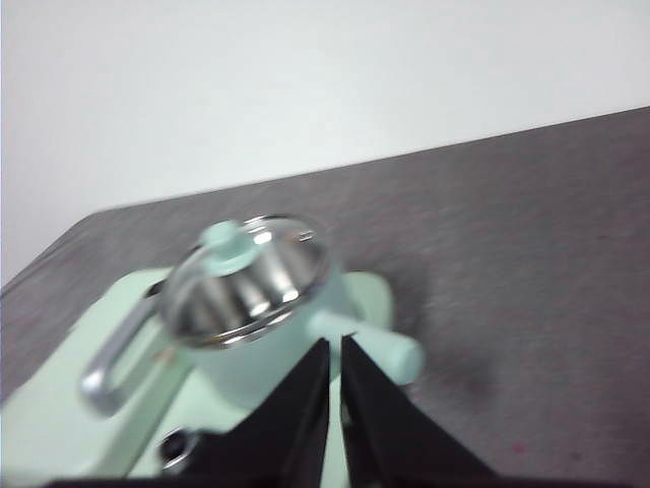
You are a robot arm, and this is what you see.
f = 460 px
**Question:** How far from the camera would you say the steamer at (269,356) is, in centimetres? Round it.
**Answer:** The steamer at (269,356) sits about 34 centimetres away.

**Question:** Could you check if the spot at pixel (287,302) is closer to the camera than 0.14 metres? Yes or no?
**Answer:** no

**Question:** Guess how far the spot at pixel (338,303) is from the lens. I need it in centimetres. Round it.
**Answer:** About 37 centimetres.

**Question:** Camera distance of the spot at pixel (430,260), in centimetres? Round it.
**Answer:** Roughly 55 centimetres from the viewpoint.

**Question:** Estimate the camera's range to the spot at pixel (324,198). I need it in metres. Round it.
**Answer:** I'd say 0.76 metres.

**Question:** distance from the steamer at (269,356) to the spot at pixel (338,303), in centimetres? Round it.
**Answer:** That's roughly 7 centimetres.

